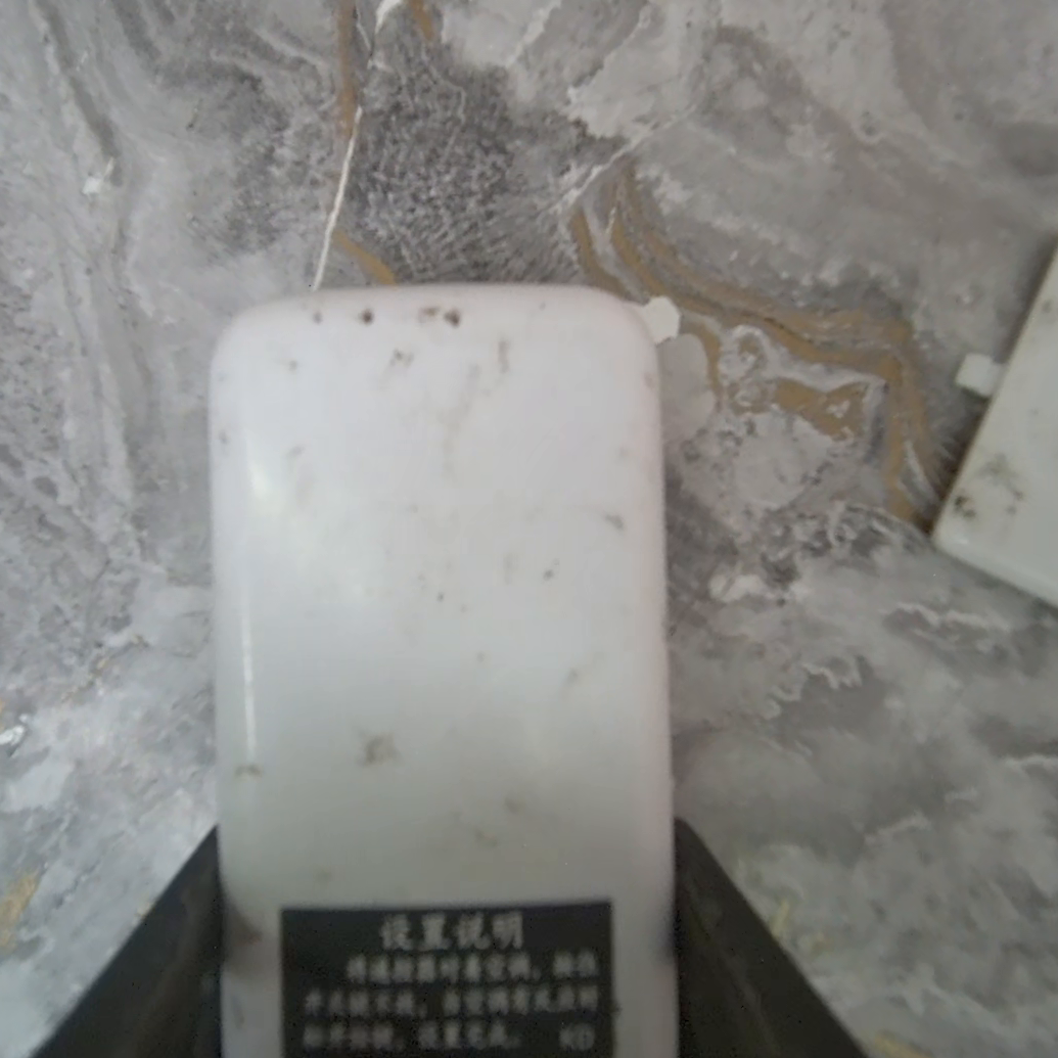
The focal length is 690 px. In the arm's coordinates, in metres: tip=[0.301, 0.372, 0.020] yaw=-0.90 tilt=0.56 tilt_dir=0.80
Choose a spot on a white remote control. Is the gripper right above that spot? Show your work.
White remote control: pixel (440, 610)
Going straight down, the gripper lands at: (435, 860)
Offset right in the image: about 0.002 m
Offset up in the image: about 0.034 m
Image right, in the arm's axes = (cos(yaw), sin(yaw)) = (cos(-0.90), sin(-0.90)) = (0.622, -0.783)
Image up, in the arm's axes = (-sin(yaw), cos(yaw)) = (0.783, 0.622)
Move = offset right * image right + offset up * image up = 0.002 * (0.622, -0.783) + 0.034 * (0.783, 0.622) = (0.028, 0.020) m
New position = tip + move = (0.301, 0.372) + (0.028, 0.020) = (0.329, 0.392) m
Distance to move = sqrt(0.028^2 + 0.020^2) = 0.034 m
Lined up (within 0.02 m)? 0.034 >= 0.02, so no
